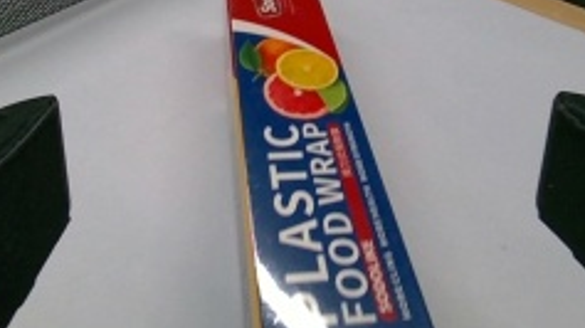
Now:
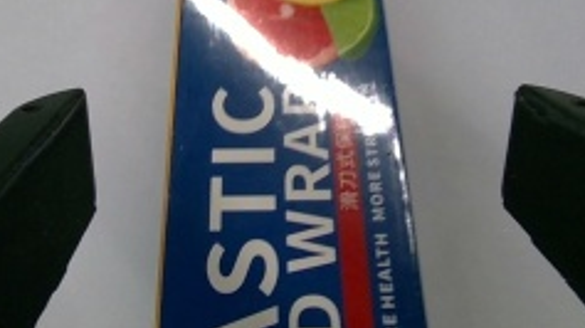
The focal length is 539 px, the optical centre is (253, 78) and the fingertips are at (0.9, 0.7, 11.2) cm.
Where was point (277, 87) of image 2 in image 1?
[299, 125]
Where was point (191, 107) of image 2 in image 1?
[252, 134]
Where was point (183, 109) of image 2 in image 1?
[248, 135]
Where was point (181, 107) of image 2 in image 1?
[246, 134]
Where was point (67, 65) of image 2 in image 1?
[138, 156]
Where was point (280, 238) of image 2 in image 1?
[312, 190]
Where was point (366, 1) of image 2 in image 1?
[341, 87]
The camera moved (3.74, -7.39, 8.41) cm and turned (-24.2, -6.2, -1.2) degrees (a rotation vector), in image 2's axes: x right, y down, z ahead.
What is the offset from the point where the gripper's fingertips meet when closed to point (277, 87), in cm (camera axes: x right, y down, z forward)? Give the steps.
In image 1: (299, 125)
Lens distortion: small
Without the rotation = (299, 125) rotated by (24.2, 6.2, 1.2) degrees = (365, -110)
Parallax in y = -110 - 87 = -197 px
Pixels from centre = -110 - 78 = -188 px
Depth = (focal length · move down - pixels from centre · move ahead) / parallax = (539 · (-7.39) - (-188) · 8.41) / (-197) = (-3983.21 - (-1581.08)) / (-197) = -2402.13 / (-197) = 12.2 cm
Right of the camera = (x - centre x) · depth / focal length = (277 - 253) · 12.2 / 539 = 0.5 cm
Down from the camera = (y - centre y) · depth / focal length = (87 - 78) · 12.2 / 539 = 0.2 cm
From the fingertips = (right, down, depth) - fingertips = (0.5, 0.2, 12.2) - (0.9, 0.7, 11.2) = (-0.4, -0.5, 1.0) cm
Between the fingers? maybe
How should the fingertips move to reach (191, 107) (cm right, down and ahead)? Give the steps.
In image 1: (252, 134)
Lens distortion: small
Without the rotation = (252, 134) rotated by (24.2, 6.2, 1.2) degrees = (314, -100)
Parallax in y = -100 - 107 = -207 px
Pixels from centre = -100 - 78 = -178 px
Depth = (focal length · move down - pixels from centre · move ahead) / parallax = (539 · (-7.39) - (-178) · 8.41) / (-207) = (-3983.21 - (-1496.98)) / (-207) = -2486.23 / (-207) = 12.0 cm
Right of the camera = (x - centre x) · depth / focal length = (191 - 253) · 12.0 / 539 = -1.4 cm
Down from the camera = (y - centre y) · depth / focal length = (107 - 78) · 12.0 / 539 = 0.6 cm
From the fingertips = (right, down, depth) - fingertips = (-1.4, 0.6, 12.0) - (0.9, 0.7, 11.2) = (-2.3, -0.1, 0.8) cm
Between the fingers? maybe
